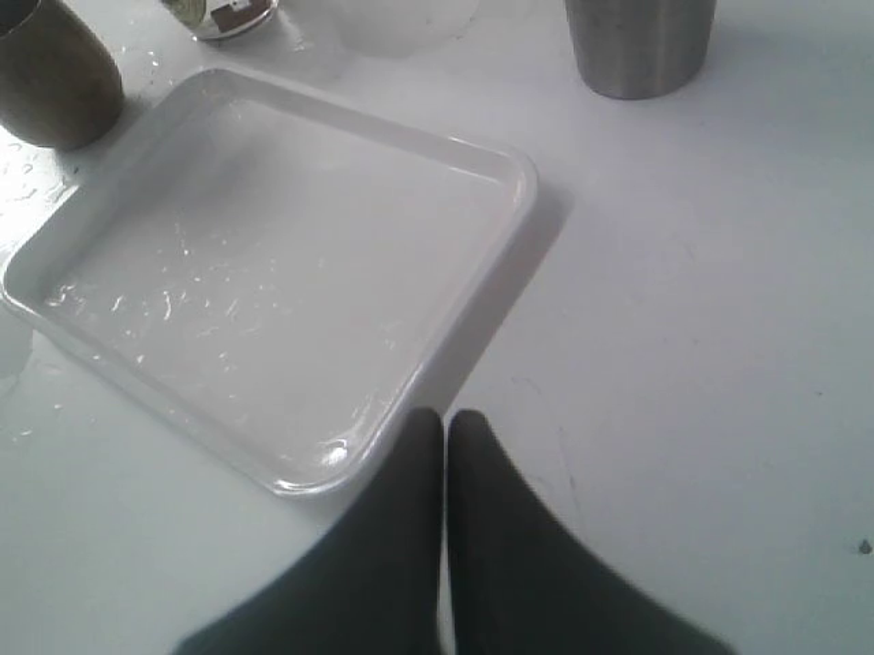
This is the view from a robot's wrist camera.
Prompt: Nudging the cup so it sits further from the image's vertical centre line means moving it which way, right or left?
Response: right

Prompt: Suppose the image is cut in two down the middle and only the left piece is saved. Is the part of the white tray at pixel (271, 265) in the saved piece?
Response: yes

Prompt: Is a right pan the correct fix for the cup being off-centre?
Response: yes

Prompt: With the camera turning rightward, would whatever is at the centre of the current view leave the shot later or earlier than the white tray at pixel (271, 265)?
Response: later

